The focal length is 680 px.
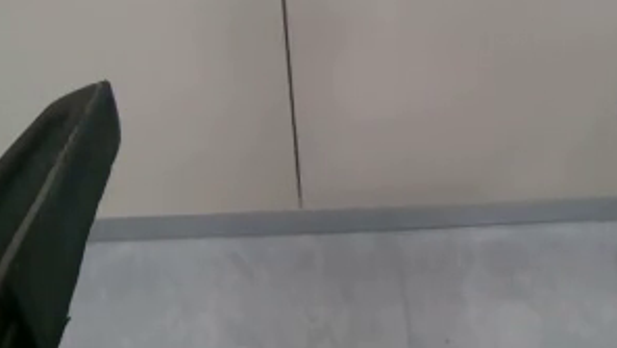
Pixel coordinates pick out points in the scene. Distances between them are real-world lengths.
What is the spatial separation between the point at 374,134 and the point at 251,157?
0.136m

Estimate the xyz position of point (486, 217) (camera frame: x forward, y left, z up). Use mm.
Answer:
(890, -234, -57)

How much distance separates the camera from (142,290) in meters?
0.867

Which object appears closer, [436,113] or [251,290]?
[436,113]

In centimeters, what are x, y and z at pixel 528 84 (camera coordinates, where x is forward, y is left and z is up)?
(67.3, -22.2, 9.0)

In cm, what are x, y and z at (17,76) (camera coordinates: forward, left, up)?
(65.5, 28.2, 9.5)

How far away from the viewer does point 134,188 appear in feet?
2.549

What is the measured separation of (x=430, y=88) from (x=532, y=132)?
13.6 centimetres

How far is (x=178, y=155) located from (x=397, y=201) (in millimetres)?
262

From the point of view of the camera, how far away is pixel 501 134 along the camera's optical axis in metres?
0.725

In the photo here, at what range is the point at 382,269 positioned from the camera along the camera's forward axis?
0.865 metres

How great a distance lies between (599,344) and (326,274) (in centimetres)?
33.5

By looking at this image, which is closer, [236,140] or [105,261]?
[236,140]

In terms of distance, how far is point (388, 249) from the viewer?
2.865 feet

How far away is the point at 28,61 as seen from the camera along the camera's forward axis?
0.643 m

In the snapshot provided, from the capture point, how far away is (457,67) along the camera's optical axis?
25.79 inches

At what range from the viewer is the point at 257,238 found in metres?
0.899

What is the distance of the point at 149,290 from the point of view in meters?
0.867

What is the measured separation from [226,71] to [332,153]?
15.7 centimetres

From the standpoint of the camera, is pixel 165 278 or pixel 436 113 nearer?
pixel 436 113

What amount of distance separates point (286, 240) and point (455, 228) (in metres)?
0.222
